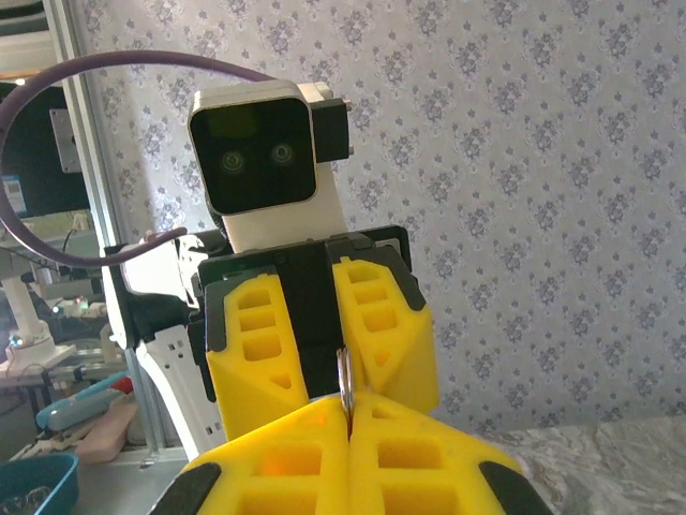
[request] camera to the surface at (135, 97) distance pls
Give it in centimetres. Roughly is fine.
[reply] 67 centimetres.
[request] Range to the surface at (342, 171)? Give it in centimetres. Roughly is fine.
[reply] Somewhere near 69 centimetres.
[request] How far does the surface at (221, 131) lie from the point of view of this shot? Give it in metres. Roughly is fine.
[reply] About 0.15 metres from the camera.
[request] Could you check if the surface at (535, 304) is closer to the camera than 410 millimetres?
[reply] no
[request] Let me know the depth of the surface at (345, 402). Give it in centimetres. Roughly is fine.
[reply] Maybe 9 centimetres.
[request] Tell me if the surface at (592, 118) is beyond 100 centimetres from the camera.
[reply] no
